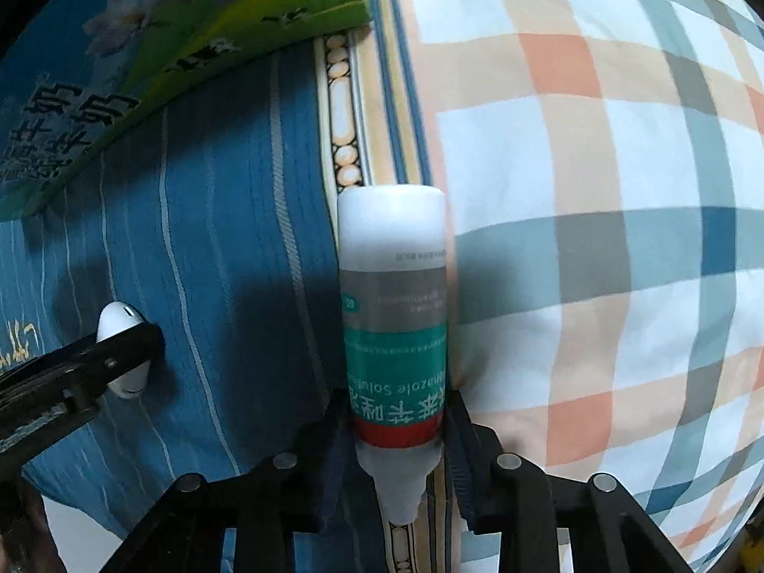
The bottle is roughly 3 cm across.
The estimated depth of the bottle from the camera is 9 cm.
